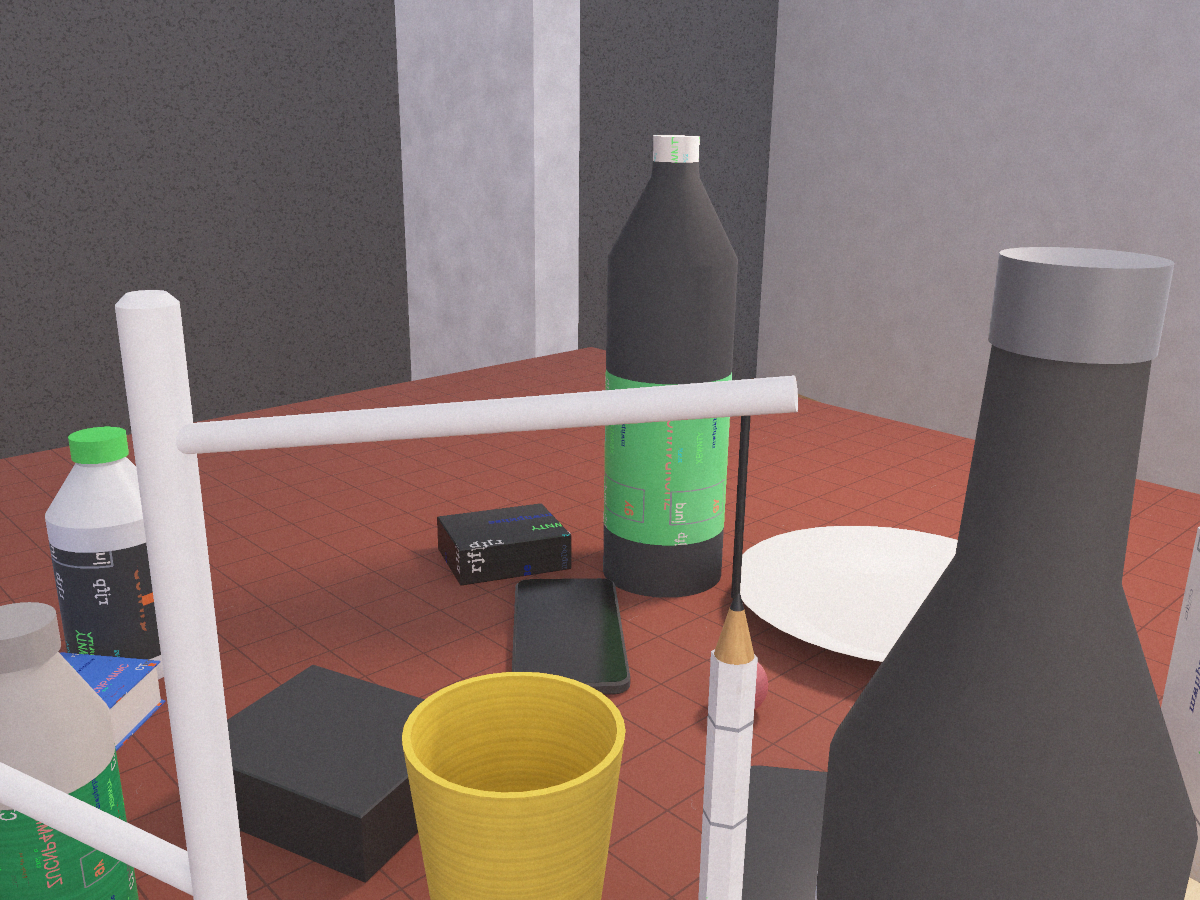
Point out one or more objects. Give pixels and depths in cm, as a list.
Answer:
- phone (571, 632): 66.6 cm

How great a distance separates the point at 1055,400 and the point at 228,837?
197mm

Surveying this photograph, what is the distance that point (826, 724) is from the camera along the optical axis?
1.917 ft

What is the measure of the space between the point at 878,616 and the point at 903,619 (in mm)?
16

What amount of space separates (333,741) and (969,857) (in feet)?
1.204

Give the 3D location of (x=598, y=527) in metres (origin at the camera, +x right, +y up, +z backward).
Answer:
(-0.001, -0.064, -0.857)

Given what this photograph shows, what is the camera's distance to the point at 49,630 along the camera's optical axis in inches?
14.73

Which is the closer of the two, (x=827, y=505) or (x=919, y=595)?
(x=919, y=595)

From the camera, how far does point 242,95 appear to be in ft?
10.858

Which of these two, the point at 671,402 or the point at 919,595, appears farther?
the point at 919,595

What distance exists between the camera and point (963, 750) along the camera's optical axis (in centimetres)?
20.3

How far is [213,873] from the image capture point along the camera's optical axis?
233 millimetres

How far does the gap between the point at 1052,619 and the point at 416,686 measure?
474 mm

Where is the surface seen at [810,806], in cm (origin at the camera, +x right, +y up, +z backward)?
(10.2, -17.2, -50.2)

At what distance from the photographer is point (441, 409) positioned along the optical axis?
188 mm

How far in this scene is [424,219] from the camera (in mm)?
1961

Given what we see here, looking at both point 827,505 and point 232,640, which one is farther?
point 827,505

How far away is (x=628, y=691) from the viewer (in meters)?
0.615
